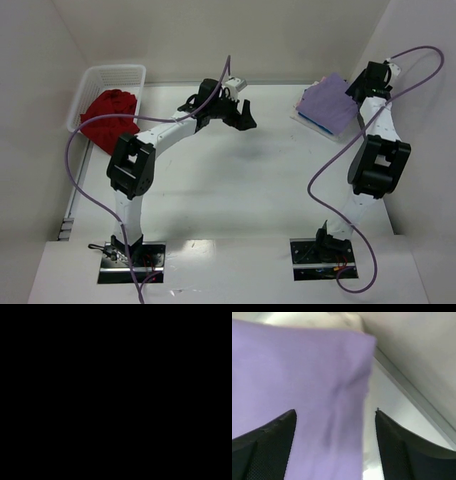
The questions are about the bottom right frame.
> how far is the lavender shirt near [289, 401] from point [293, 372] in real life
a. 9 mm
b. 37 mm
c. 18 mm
b.
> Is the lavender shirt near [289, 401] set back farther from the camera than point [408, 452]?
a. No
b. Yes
b.
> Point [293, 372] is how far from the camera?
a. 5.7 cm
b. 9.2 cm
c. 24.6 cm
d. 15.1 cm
c.
